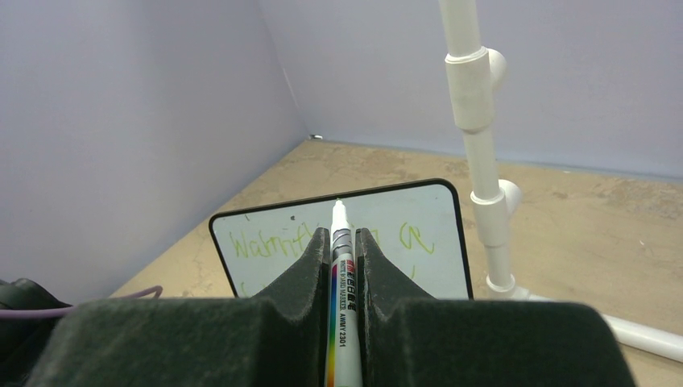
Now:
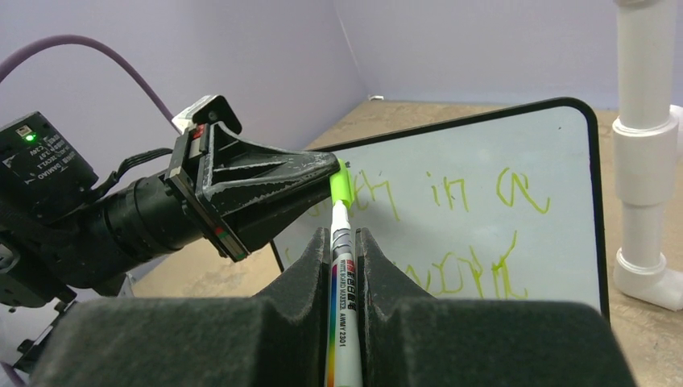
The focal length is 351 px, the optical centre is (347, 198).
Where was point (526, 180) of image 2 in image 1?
[418, 231]
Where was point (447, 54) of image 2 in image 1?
[375, 107]
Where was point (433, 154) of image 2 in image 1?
[355, 212]
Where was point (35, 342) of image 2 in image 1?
on the gripper
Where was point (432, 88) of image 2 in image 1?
[364, 133]
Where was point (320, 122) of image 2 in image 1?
[264, 160]
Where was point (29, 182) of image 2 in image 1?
moved
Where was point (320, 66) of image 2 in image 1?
[264, 109]
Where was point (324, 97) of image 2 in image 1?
[268, 136]
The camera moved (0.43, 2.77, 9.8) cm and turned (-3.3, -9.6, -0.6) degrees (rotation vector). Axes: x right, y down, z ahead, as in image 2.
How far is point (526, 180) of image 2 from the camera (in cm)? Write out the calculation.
Match in image 1: (418, 231)
Lens distortion: small
With the camera's turn undone = (418, 231) rotated by (3.3, 9.6, 0.6) degrees = (481, 213)
Parallax in x = 481 − 526 = -45 px
Pixels from centre = 481 − 347 = 134 px
Depth = (focal length × move right − pixels from centre × move ahead) / parallax = (351 × 0.43 − 134 × 9.8) / (-45) = (150.93 − 1313.2) / (-45) = -1162.27 / (-45) = 25.8 cm
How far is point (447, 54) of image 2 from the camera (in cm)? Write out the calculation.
Match in image 1: (375, 107)
Lens distortion: small
With the camera's turn undone = (375, 107) rotated by (3.3, 9.6, 0.6) degrees = (438, 83)
Parallax in y = 83 − 54 = 29 px
Pixels from centre = 83 − 198 = -115 px
Depth = (focal length × move down − pixels from centre × move ahead) / parallax = (351 × 2.77 − (-115) × 9.8) / 29 = (972.27 − (-1127)) / 29 = 2099.27 / 29 = 72.4 cm
